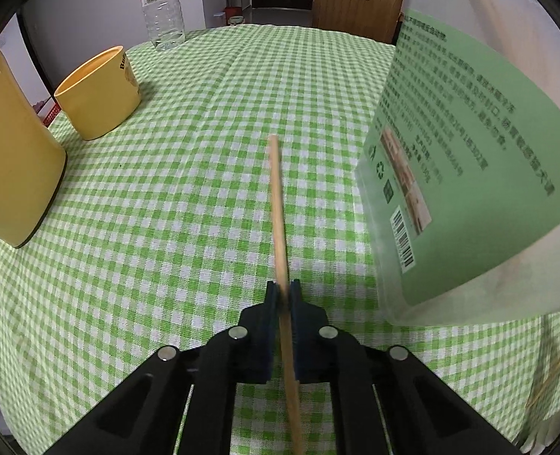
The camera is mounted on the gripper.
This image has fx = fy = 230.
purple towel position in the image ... no purple towel visible
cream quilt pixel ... cream quilt not visible
